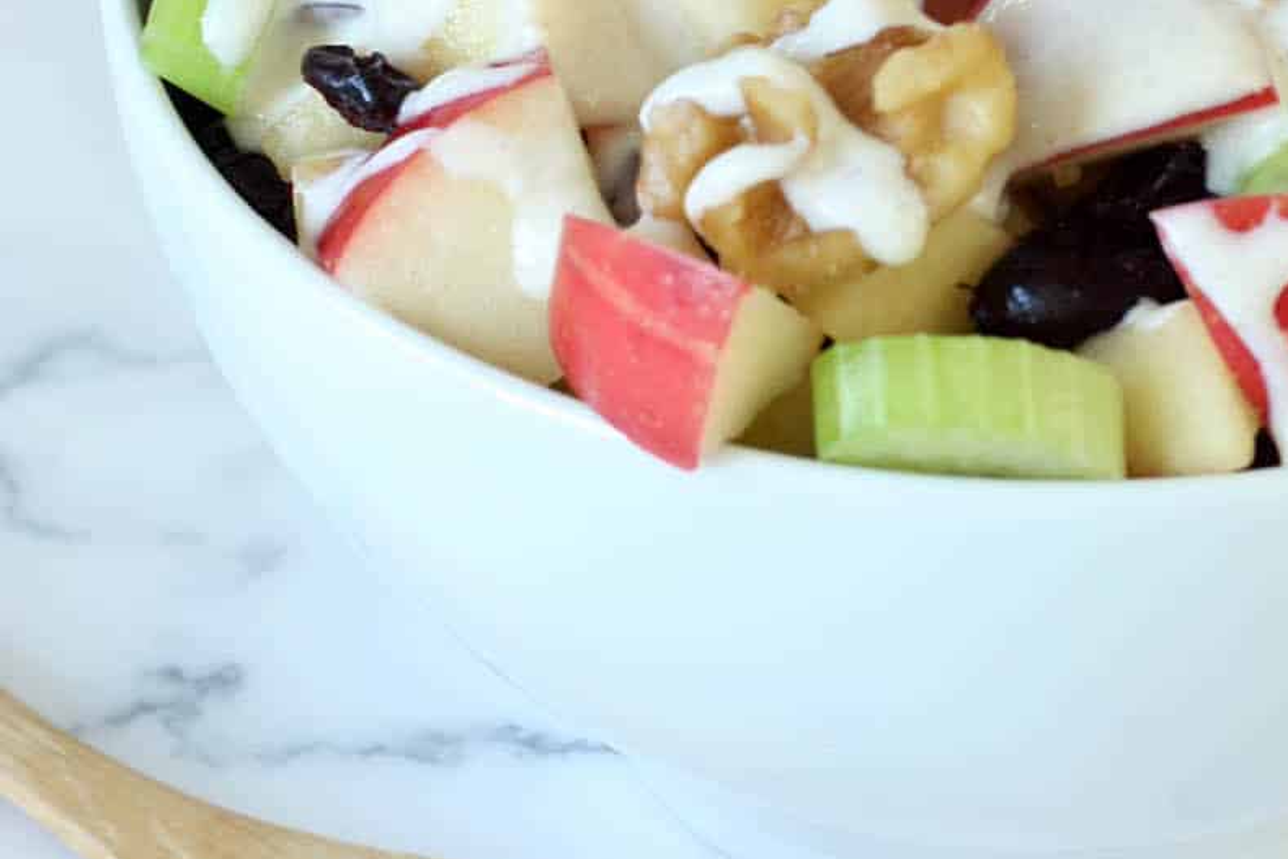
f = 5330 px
the walnut piece at (828, 128)_width: 2.1 centimeters
the diced apple with red skin at (462, 211) breadth: 2.2 centimeters
the walnut piece at (828, 128) real-world length: 3.2 centimeters
the white ceramic bowl at (1016, 601) → the walnut piece at (828, 128) length: 4.1 centimeters
breadth of the dried cranberry at (1071, 283): 1.0 centimeters
